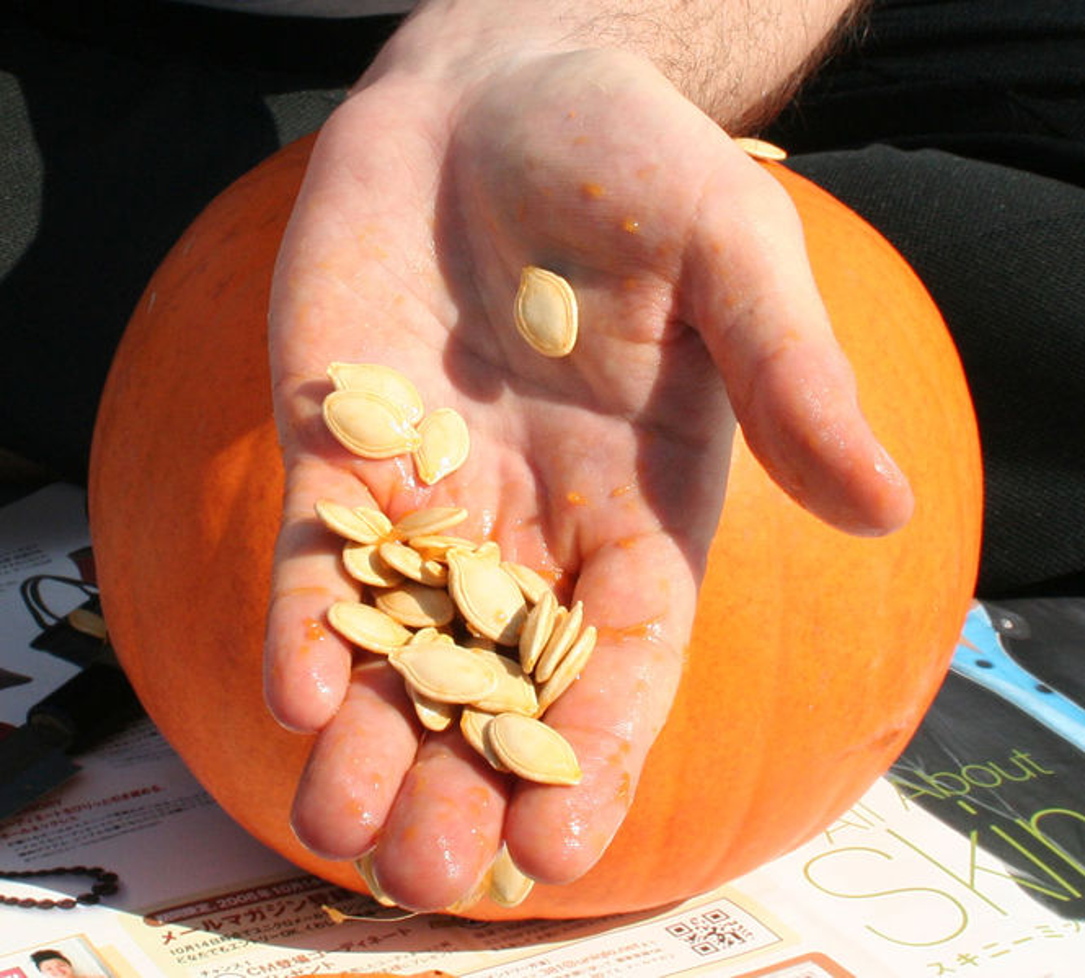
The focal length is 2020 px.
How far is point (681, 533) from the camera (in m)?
0.428
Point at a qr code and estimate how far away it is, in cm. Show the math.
Position in the image: (712, 933)
Edges: (668, 929), (756, 936)
Apparent span = sqrt((756 - 668)^2 + (936 - 929)^2) = 88 px
Actual span: about 2.2 cm
Distance = focal length * actual span / apparent span = 2020 * 2.2 / 88 = 50.5 cm
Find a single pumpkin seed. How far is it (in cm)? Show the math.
Position in the image: (444, 671)
Edges: (389, 657), (496, 684)
Apparent span = sqrt((496 - 389)^2 + (684 - 657)^2) = 110 px
Actual span: about 2.2 cm
Distance = focal length * actual span / apparent span = 2020 * 2.2 / 110 = 40.4 cm
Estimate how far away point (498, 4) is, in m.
0.534
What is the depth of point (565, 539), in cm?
44.1
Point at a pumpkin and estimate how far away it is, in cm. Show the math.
Position in the image: (762, 606)
Edges: (90, 495), (958, 632)
Apparent span = sqrt((958 - 90)^2 + (632 - 495)^2) = 879 px
Actual span: about 21.5 cm
Distance = focal length * actual span / apparent span = 2020 * 21.5 / 879 = 49.4 cm
